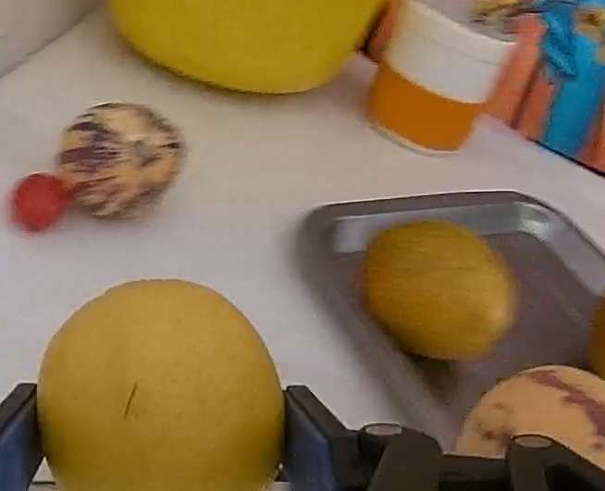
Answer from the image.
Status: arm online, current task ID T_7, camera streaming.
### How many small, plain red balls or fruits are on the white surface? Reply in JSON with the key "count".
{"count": 1}

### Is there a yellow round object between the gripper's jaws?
Yes, there is.

### Where along the depth axis is the plain yellow fruit at [160, 415], counting from the camera (centimetres)? Just the number.
11.6

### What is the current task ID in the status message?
The current task ID is T_7.

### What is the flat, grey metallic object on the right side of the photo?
A metal tray

